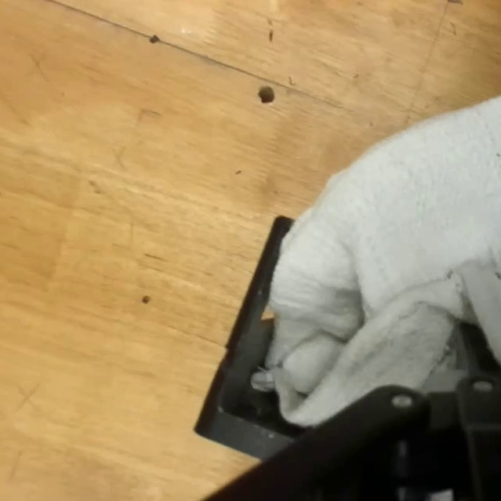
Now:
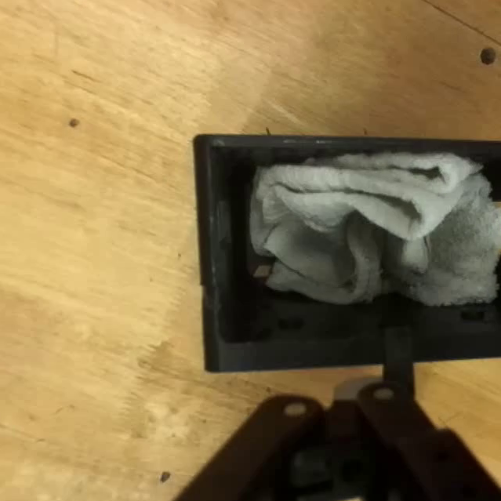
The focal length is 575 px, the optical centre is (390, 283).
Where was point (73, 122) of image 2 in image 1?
[145, 299]
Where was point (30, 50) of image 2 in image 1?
[111, 241]
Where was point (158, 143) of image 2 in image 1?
[219, 309]
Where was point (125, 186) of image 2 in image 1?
[191, 352]
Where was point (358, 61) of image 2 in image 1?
hidden
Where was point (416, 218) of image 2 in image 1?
moved
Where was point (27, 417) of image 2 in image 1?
out of view
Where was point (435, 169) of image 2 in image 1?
moved
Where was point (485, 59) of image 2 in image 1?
out of view
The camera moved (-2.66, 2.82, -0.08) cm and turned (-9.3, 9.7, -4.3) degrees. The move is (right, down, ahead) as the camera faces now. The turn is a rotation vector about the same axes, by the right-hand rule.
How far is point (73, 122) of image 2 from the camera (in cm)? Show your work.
Same point in image 1: (145, 299)
Lens distortion: small
With the camera's turn undone = (145, 299) rotated by (9.3, -9.7, 4.3) degrees = (19, 178)
Disparity in y = 178 - 122 = 56 px
Pixels from centre = 178 - 283 = -105 px
Depth = (focal length * move down - pixels from centre * move ahead) / disparity = (575 * 2.82 - (-105) * (-0.08)) / 56 = (1621.5 - 8.4) / 56 = 1613.1 / 56 = 28.8 cm
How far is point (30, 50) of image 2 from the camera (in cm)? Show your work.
Same point in image 1: (111, 241)
Lens distortion: small
With the camera's turn undone = (111, 241) rotated by (9.3, -9.7, 4.3) degrees = (-24, 107)
Disparity in y = 107 - 50 = 57 px
Pixels from centre = 107 - 283 = -176 px
Depth = (focal length * move down - pixels from centre * move ahead) / disparity = (575 * 2.82 - (-176) * (-0.08)) / 57 = (1621.5 - 14.08) / 57 = 1607.42 / 57 = 28.2 cm
